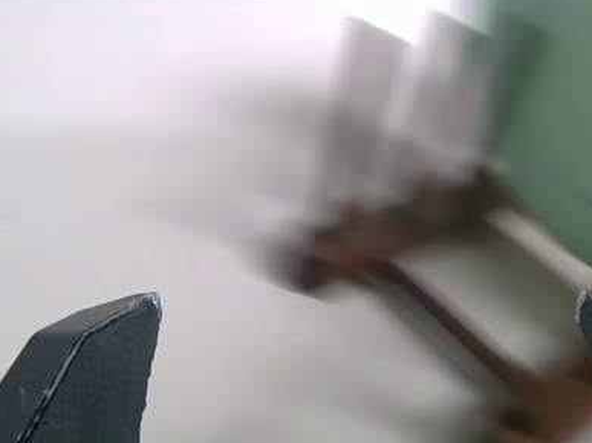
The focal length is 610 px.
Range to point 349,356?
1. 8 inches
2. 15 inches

1

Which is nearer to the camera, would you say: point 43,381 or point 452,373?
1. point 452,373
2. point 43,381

2

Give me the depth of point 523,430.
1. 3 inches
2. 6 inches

2

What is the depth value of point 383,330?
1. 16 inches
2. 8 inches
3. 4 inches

2

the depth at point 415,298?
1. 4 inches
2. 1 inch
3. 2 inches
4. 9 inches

4

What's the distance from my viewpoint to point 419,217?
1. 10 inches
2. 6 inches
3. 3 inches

1

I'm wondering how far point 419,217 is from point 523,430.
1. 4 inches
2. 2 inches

1

